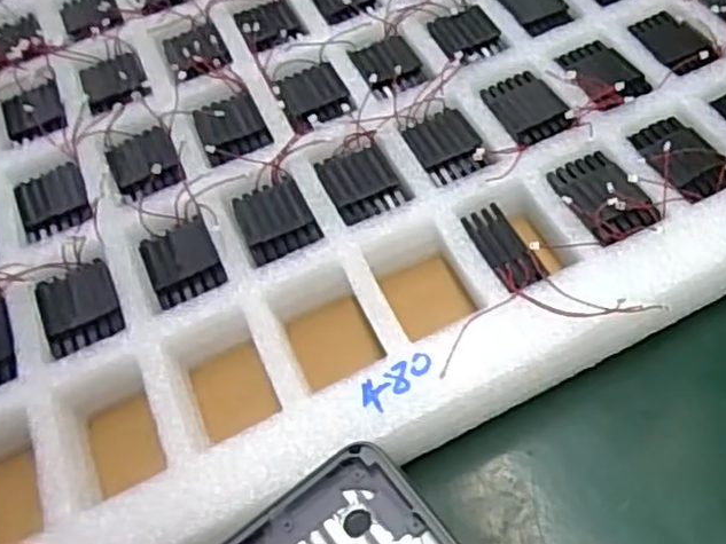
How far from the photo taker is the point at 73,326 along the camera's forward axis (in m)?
0.278

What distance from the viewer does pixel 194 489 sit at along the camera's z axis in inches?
8.80

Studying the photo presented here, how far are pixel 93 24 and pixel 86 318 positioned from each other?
16.7cm

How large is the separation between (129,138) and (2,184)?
0.049 m

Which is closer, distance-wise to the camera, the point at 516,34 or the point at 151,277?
the point at 151,277

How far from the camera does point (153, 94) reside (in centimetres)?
34.1

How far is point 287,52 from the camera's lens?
0.341 meters

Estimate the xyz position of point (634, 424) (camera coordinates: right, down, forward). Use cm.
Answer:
(8.7, 4.9, 22.6)

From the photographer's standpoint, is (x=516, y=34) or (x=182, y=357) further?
(x=516, y=34)

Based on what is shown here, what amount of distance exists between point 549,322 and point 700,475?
66 millimetres

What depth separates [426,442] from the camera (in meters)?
0.228

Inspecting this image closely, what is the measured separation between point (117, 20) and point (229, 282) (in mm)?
174

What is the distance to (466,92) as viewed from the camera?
0.304 meters

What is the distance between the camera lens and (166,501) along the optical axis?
0.224 m

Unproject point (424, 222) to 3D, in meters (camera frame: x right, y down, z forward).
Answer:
(0.024, -0.017, 0.264)

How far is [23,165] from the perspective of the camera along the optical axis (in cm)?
33.5

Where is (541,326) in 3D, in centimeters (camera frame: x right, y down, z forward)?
(5.6, 1.7, 22.5)

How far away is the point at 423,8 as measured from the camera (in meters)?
0.341

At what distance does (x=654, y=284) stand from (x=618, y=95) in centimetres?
8.6

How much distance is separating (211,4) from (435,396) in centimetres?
23.4
